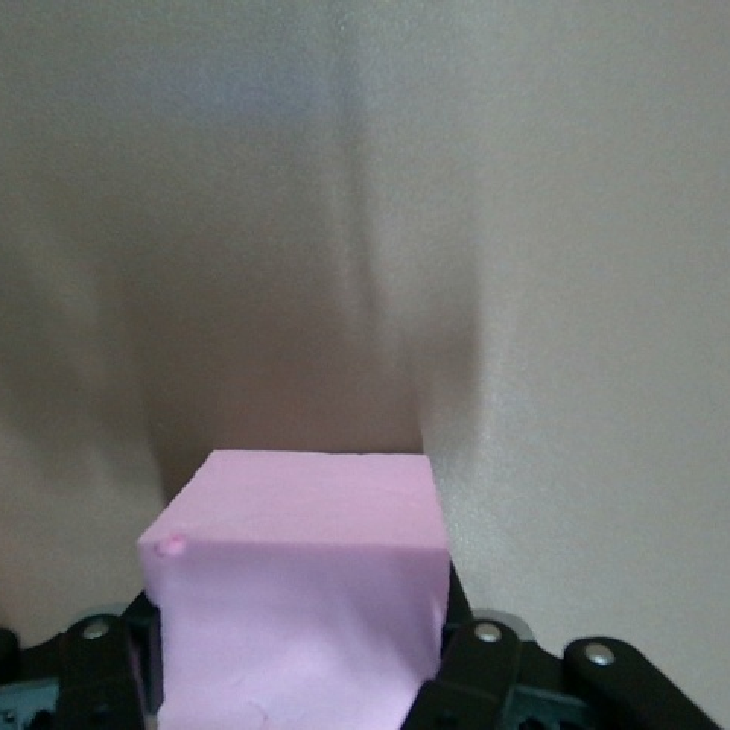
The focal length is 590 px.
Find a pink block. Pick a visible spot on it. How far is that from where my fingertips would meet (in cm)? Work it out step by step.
Where the fingertips would meet: at (313, 594), depth ≈ 16.4 cm
Pink block: at (295, 569), depth ≈ 11.5 cm
Ahead = object depth - fingertip depth = 11.5 - 16.4 = -4.9 cm
Right of the fingertips ≈ 0.0 cm
Down from the fingertips ≈ -2.3 cm
Distance = sqrt(ahead^2 + right^2 + down^2) = sqrt((-4.9)^2 + 0.0^2 + (-2.3)^2) = 5.4 cm
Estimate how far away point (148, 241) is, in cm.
15.7
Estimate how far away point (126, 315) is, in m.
0.162
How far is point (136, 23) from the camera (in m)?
0.143
